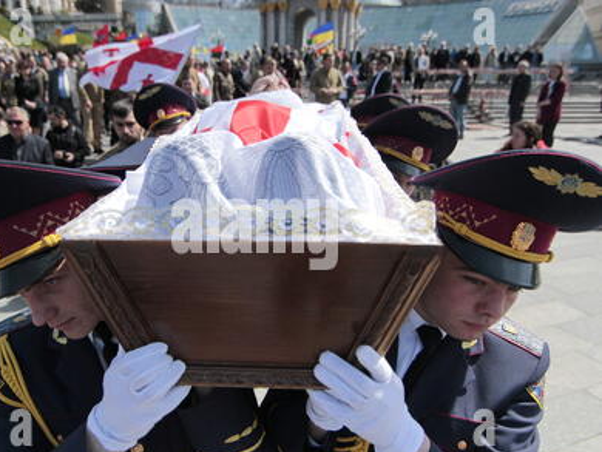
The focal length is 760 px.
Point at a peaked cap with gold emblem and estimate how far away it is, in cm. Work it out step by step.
Pixel: (412, 138)
Edge pixels: (369, 139), (456, 136)
Size in the image = √((456 - 369)² + (139 - 136)²) = 87 px
Actual size ≈ 25.8 cm
Depth = focal length × actual size / size in the image = 760 × 25.8 / 87 = 225.4 cm
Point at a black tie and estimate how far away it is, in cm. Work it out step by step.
Pixel: (425, 354)
Edge pixels: (406, 387), (436, 327)
Size in the image = √((436 - 406)² + (387 - 327)²) = 67 px
Actual size ≈ 12.5 cm
Depth = focal length × actual size / size in the image = 760 × 12.5 / 67 = 141.8 cm
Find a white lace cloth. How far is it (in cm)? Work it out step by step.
Pixel: (260, 181)
Edge pixels: (59, 230), (429, 202)
Size in the image = √((429 - 59)² + (230 - 202)²) = 371 px
Actual size ≈ 51.5 cm
Depth = focal length × actual size / size in the image = 760 × 51.5 / 371 = 105.5 cm
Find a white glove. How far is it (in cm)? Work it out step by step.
Pixel: (366, 404)
Edge pixels: (318, 363), (417, 451)
Size in the image = √((417 - 318)² + (451 - 363)²) = 132 px
Actual size ≈ 20.9 cm
Depth = focal length × actual size / size in the image = 760 × 20.9 / 132 = 120.3 cm
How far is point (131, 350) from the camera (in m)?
1.172
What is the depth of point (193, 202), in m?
1.030
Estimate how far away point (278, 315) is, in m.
1.101
